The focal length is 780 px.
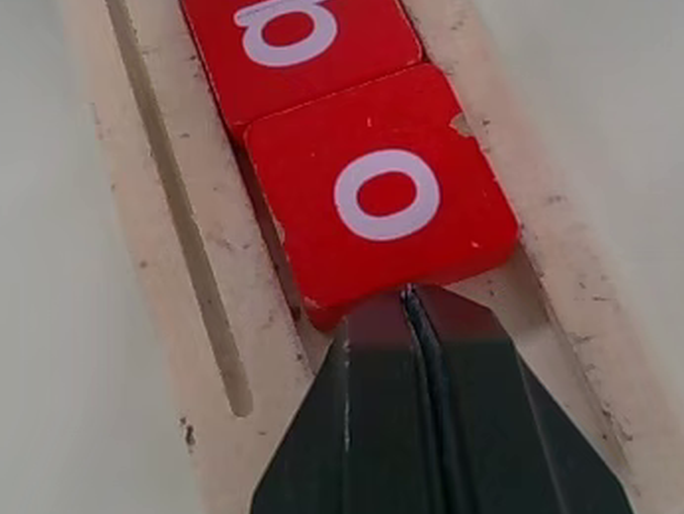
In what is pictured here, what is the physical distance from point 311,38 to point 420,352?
0.201 ft

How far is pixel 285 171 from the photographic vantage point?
0.108 metres

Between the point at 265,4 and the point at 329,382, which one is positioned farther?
the point at 265,4

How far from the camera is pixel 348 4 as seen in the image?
0.119 meters

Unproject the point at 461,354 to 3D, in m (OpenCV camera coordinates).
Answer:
(0.011, 0.009, 0.073)

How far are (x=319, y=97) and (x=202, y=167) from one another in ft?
0.066

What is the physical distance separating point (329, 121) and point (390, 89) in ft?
0.033

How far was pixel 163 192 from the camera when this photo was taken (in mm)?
115

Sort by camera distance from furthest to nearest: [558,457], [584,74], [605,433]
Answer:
[584,74] → [605,433] → [558,457]

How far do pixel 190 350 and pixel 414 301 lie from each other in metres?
0.036

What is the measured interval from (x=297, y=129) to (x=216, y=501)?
0.051 metres

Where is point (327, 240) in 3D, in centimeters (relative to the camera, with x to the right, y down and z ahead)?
(-0.2, -0.2, 10.4)

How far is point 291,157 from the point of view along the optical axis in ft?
0.358

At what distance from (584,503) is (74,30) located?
10.9 cm

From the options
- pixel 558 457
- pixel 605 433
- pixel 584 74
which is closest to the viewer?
pixel 558 457

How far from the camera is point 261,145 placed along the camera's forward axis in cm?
11.0

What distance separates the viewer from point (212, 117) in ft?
0.390

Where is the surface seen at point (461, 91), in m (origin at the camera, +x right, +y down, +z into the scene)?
(0.019, -0.026, 0.121)

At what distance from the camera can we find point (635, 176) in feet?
0.436

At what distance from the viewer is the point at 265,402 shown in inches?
3.97

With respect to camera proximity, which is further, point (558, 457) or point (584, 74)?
point (584, 74)

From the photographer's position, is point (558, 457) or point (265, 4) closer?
point (558, 457)

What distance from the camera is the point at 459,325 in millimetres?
80
